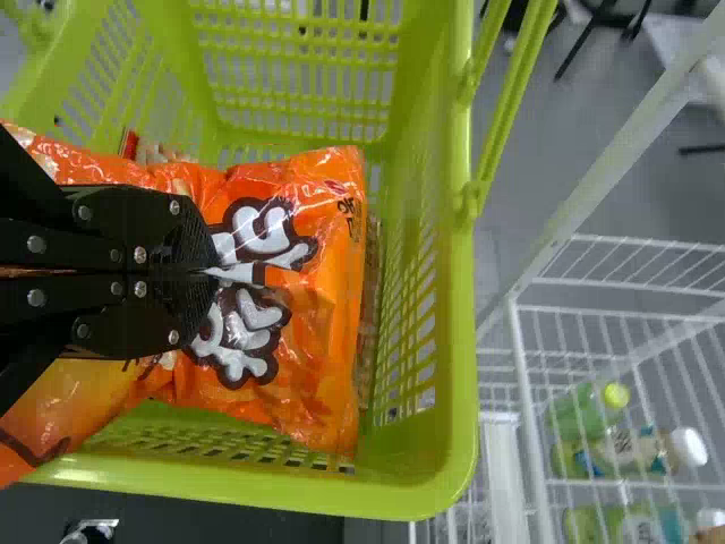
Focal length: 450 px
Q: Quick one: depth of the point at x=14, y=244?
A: Around 90 mm.
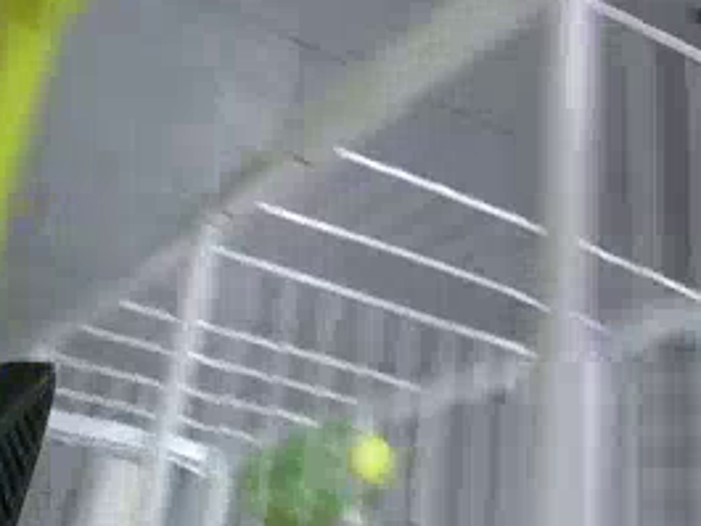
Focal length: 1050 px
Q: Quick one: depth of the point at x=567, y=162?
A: Around 272 mm.
